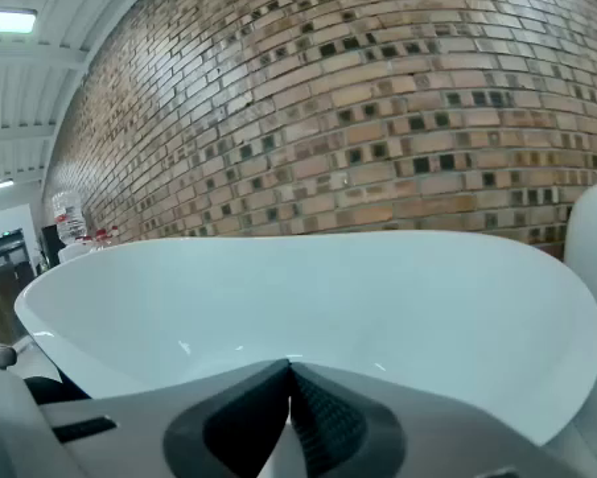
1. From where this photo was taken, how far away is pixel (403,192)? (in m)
0.533 m
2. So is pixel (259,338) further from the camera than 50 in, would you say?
no
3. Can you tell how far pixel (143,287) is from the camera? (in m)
0.645 m
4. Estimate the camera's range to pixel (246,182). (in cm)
68.5 cm
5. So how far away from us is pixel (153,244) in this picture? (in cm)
73.4 cm
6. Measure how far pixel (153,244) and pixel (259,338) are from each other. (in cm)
59.7 cm
